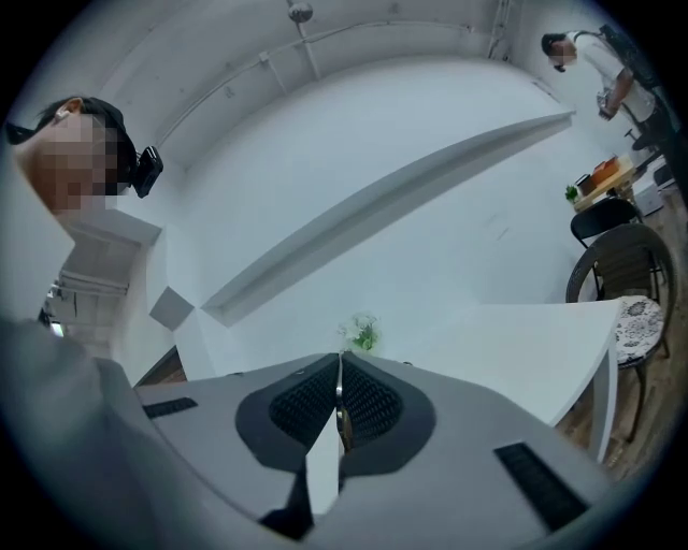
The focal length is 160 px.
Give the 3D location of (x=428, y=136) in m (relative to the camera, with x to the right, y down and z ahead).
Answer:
(0.457, -0.735, 0.662)

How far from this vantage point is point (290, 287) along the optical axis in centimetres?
85.3

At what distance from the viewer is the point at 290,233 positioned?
0.720 m

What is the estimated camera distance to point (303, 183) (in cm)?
76.3

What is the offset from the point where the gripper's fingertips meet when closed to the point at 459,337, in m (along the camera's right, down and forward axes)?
(0.475, 0.210, 0.442)

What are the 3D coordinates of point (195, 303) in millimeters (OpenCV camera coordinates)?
(-914, 189, 781)

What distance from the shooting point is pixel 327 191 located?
719mm

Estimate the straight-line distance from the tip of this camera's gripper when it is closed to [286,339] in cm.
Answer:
81.8

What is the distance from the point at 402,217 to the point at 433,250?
0.231m

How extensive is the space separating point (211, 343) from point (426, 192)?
148.1 centimetres

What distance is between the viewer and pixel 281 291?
0.861 metres

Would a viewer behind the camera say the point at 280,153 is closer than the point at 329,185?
No

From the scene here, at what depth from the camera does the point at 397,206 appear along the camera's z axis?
800 millimetres

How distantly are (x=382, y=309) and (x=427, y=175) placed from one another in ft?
2.623

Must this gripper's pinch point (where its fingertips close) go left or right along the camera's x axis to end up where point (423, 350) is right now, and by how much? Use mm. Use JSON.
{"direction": "right", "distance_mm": 365}

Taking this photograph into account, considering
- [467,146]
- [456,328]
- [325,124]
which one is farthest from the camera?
[325,124]

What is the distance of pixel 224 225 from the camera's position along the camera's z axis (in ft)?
2.781

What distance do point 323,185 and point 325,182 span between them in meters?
0.021

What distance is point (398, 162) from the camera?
0.669 meters

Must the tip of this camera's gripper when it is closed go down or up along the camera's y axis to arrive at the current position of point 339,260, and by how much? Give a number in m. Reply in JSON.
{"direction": "up", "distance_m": 0.116}

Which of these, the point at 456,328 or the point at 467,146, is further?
the point at 467,146

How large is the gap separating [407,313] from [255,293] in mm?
850

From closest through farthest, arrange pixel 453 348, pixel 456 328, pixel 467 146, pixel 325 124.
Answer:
pixel 453 348
pixel 456 328
pixel 467 146
pixel 325 124

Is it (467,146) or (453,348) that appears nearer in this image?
(453,348)

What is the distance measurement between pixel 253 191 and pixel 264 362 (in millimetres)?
1010

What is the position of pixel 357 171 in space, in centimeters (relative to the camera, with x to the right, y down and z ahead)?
(6.6, -49.1, 70.6)

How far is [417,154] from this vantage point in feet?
2.151
